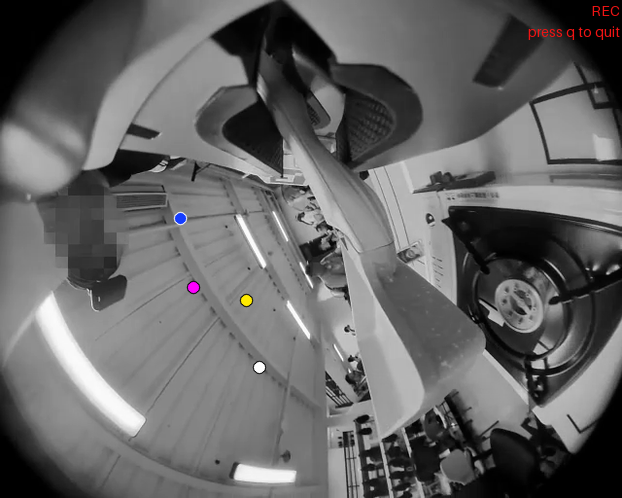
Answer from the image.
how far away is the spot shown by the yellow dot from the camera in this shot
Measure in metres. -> It's 2.65 m away.
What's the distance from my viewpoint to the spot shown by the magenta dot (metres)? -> Looks like 1.68 m.
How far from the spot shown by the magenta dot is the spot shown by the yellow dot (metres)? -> Straight line: 1.14 m.
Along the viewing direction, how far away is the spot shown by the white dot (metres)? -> The depth is 2.08 m.
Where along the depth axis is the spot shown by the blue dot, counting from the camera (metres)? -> 1.86 m from the camera.
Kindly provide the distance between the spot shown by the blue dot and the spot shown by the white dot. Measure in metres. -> 2.83 m
